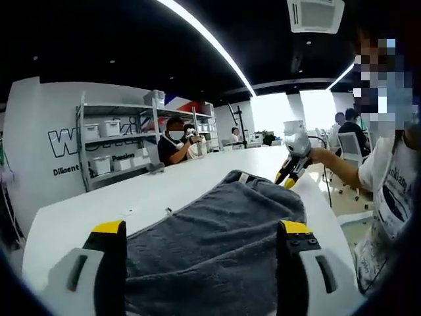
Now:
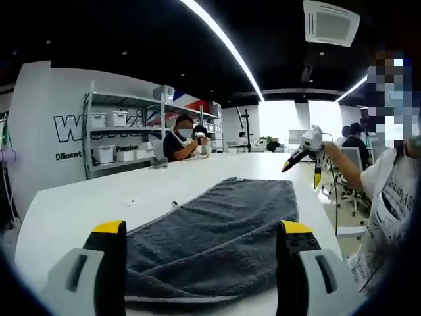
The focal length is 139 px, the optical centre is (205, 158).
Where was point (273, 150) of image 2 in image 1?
[270, 144]
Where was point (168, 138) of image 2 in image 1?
[162, 142]
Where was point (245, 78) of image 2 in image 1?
[234, 74]
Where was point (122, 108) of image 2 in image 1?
[115, 117]
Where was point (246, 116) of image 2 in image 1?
[238, 112]
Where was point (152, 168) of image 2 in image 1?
[149, 174]
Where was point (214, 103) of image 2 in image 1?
[205, 102]
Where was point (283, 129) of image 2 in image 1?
[278, 121]
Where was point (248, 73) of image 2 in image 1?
[237, 70]
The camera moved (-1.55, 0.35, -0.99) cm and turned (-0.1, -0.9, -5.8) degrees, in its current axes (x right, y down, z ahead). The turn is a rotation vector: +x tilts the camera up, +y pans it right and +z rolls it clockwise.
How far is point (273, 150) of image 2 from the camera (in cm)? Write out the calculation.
Same point in image 1: (270, 144)
Lens distortion: too large to triangulate
Depth by eye ≈ 309.9 cm
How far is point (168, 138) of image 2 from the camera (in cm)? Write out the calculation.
Same point in image 1: (162, 142)
Lens distortion: small
Without the rotation = (162, 142) rotated by (0.1, 0.9, 5.8) degrees = (166, 138)
Shift in x = 166 − 168 = -2 px, too small to triangulate
Depth by eye ≈ 159.4 cm
